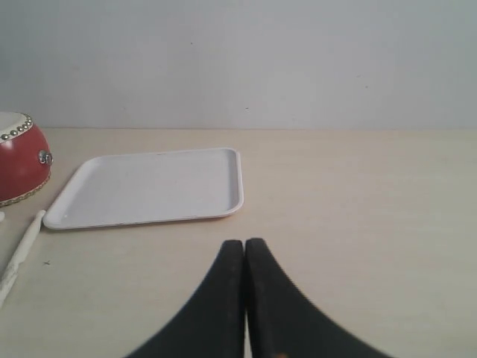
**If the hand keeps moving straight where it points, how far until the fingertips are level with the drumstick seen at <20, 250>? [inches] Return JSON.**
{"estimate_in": 11.1}

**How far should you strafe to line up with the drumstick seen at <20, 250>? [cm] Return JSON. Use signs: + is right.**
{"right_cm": -25.8}

